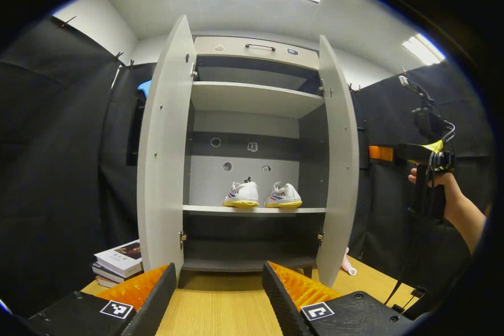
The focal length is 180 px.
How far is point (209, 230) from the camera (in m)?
0.726
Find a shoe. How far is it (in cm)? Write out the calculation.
Location: (242, 198)
Opposite edges: (227, 194), (257, 194)
Span in the image = 257 - 227 = 30 px
Real span ~ 8.0 cm
Depth = focal length * real span / span in the image = 180 * 8.0 / 30 = 48.0 cm
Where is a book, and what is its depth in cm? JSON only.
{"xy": [120, 259], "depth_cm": 50.8}
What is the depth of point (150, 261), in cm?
24.6
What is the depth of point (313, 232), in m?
0.555
